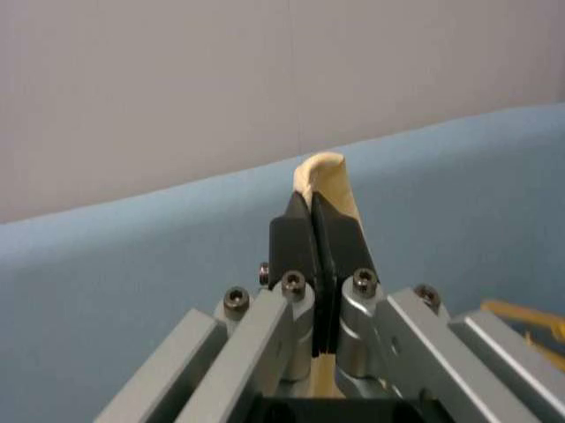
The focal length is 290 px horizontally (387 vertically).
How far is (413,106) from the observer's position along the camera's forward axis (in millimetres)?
671

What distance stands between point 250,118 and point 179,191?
185mm

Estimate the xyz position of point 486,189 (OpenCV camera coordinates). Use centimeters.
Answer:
(43.3, -3.6, 59.6)

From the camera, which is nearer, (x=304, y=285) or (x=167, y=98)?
(x=304, y=285)

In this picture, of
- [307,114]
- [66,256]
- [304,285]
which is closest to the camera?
[304,285]

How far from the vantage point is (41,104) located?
514 millimetres

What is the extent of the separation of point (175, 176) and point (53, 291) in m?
0.26

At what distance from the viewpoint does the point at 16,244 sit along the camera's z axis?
48.9 centimetres

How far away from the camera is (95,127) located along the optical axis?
0.54 metres

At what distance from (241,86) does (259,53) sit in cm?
6.0

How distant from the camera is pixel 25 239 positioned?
0.49 meters

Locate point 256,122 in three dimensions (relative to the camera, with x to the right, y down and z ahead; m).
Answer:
(-0.050, -0.143, 0.610)

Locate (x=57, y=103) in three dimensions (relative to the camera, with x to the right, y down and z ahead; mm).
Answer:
(-406, -150, 519)

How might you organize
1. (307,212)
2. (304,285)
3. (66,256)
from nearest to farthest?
(304,285) < (307,212) < (66,256)

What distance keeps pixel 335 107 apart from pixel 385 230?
0.23 meters

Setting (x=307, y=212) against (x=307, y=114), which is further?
(x=307, y=114)

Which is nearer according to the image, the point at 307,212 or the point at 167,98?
the point at 307,212

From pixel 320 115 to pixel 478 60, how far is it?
392mm

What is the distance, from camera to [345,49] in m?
0.60

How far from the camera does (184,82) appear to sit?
556 millimetres

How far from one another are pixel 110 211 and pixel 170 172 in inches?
5.05

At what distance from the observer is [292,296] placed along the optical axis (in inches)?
3.59

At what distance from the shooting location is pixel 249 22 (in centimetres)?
55.0
